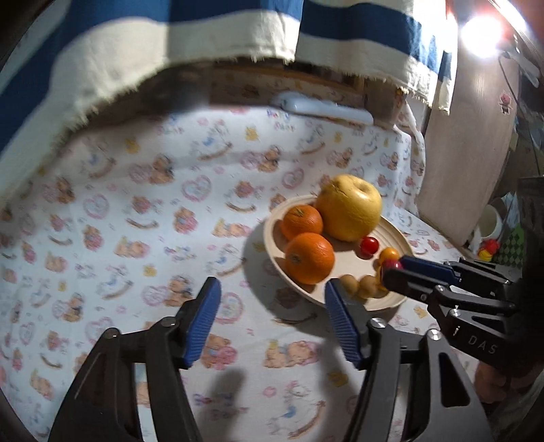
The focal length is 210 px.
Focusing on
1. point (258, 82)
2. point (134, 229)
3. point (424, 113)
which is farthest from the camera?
point (424, 113)

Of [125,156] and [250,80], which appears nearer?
[125,156]

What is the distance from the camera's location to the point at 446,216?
0.337m

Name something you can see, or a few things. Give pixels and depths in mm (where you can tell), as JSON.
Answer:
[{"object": "plate", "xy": [268, 231], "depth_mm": 237}, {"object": "wooden board", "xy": [469, 153]}, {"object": "white mug", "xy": [490, 223]}]

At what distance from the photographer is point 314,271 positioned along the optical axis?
0.594 ft

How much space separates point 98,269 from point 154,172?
13.6cm

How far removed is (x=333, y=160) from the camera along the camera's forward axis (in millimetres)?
300

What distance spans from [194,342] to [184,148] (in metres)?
0.192

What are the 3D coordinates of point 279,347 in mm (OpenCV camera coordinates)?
(7, 101, 154)

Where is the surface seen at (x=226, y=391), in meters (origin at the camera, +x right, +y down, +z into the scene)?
(-0.033, 0.123, 0.119)

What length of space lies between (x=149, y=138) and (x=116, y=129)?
1.59 inches

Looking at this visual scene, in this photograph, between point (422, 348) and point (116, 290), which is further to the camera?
point (116, 290)

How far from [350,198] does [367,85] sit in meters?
0.261

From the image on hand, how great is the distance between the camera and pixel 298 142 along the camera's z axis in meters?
0.253

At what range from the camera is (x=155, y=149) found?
0.182 meters

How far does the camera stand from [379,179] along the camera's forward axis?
0.348m

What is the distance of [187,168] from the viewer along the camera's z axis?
0.705ft

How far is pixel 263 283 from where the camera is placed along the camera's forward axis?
0.681ft
